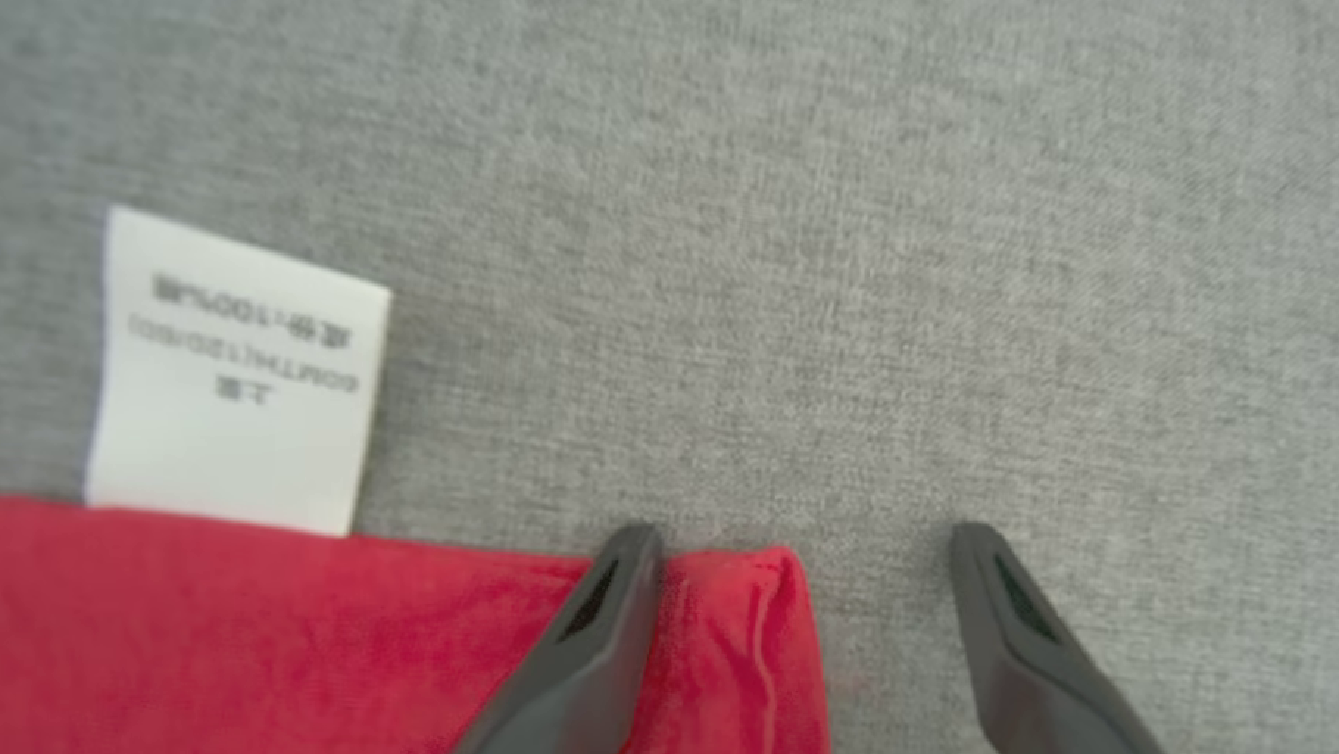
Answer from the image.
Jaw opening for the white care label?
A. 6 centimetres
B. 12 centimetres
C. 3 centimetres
C
